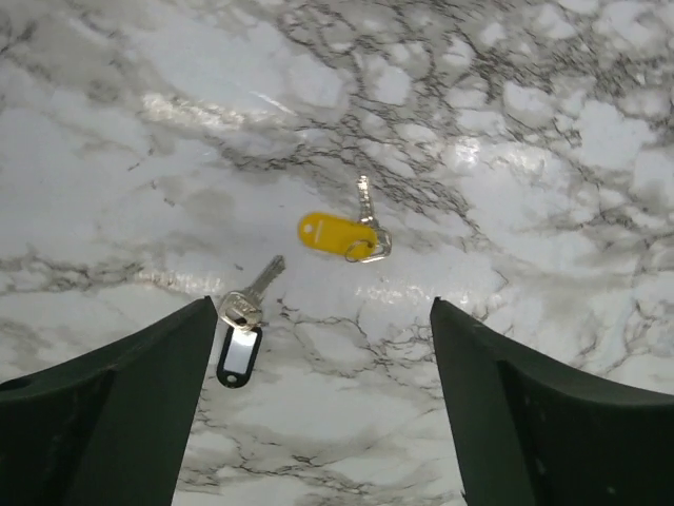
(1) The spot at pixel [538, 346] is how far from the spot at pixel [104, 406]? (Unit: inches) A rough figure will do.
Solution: 12 in.
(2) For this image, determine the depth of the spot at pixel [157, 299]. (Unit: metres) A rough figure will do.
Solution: 0.25 m.
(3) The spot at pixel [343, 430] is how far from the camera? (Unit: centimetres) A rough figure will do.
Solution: 30 cm.
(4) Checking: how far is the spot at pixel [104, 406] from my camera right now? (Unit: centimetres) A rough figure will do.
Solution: 8 cm.
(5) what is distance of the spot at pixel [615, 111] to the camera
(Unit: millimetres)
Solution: 272 mm.
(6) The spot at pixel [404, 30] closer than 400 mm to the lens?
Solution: Yes.
